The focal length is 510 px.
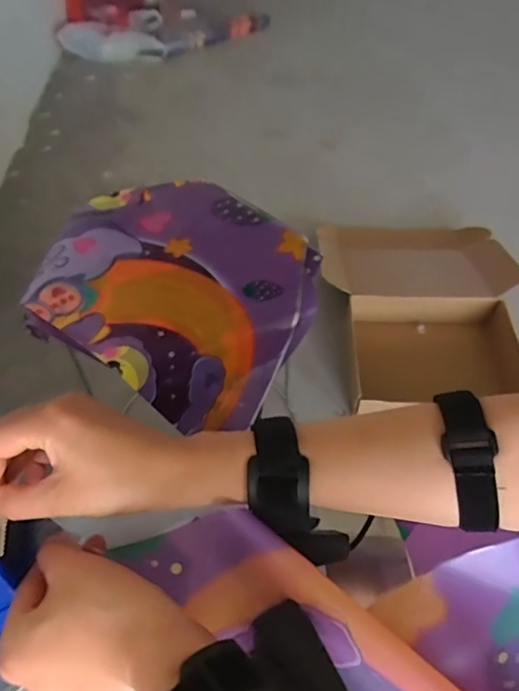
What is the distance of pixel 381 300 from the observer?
43.52 inches

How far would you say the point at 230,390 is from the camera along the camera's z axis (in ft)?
1.875

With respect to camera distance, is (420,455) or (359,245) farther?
(359,245)

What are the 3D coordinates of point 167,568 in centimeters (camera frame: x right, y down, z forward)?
(-5.5, 13.4, 30.8)

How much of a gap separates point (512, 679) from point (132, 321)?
1.483ft

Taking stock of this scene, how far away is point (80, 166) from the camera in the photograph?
1729 millimetres

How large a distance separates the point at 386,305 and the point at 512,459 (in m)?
0.869

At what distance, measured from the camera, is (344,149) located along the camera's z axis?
4.982ft

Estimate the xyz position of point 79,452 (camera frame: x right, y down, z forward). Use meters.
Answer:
(-0.100, 0.059, 0.285)

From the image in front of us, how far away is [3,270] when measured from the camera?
1.378 m

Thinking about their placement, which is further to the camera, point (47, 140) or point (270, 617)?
point (47, 140)

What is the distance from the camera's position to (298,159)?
1.636 m

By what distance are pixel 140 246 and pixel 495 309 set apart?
0.815 m

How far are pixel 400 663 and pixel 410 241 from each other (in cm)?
121.9

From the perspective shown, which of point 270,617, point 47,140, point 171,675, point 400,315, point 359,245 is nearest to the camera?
point 171,675

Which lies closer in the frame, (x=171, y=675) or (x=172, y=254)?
(x=171, y=675)

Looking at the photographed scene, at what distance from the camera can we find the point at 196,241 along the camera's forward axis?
0.669m

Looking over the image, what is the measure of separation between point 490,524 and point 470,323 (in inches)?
37.12

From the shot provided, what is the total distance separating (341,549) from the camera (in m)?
0.316

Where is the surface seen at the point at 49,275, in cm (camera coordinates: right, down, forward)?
(-25.8, -8.6, 63.2)

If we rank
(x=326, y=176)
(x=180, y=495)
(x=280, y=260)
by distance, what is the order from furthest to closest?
1. (x=326, y=176)
2. (x=280, y=260)
3. (x=180, y=495)

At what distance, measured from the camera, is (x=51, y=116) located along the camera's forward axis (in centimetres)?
189.4

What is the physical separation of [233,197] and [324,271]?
0.654 m
